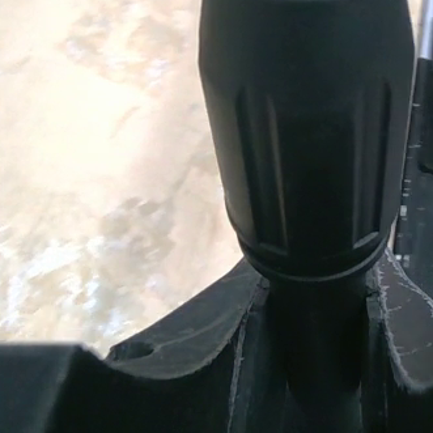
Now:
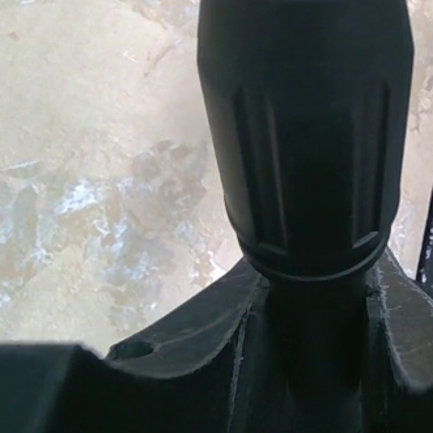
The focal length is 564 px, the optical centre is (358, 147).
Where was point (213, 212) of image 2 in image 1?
[183, 263]
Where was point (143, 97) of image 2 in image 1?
[109, 158]
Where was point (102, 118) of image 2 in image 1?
[70, 180]
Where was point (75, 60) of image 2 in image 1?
[42, 127]
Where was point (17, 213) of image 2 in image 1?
out of view
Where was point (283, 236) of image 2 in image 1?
on the gripper
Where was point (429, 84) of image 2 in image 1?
hidden
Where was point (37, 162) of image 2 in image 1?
[7, 228]
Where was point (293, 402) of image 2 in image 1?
on the gripper
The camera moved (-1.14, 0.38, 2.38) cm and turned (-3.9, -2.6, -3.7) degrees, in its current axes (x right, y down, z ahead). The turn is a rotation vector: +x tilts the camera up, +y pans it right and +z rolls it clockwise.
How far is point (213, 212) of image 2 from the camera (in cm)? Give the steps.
Match in image 1: (183, 263)
Lens distortion: small
With the camera's turn undone = (183, 263) rotated by (3.9, 2.6, 3.7) degrees = (207, 212)
Parallax in x = 207 - 213 = -6 px, too small to triangulate
Depth by eye ~ 38.0 cm
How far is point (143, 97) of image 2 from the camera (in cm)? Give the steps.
Match in image 1: (109, 158)
Lens distortion: small
With the camera's turn undone = (109, 158) rotated by (3.9, 2.6, 3.7) degrees = (140, 105)
Parallax in y = 105 - 97 = 8 px, too small to triangulate
Depth by eye ~ 38.5 cm
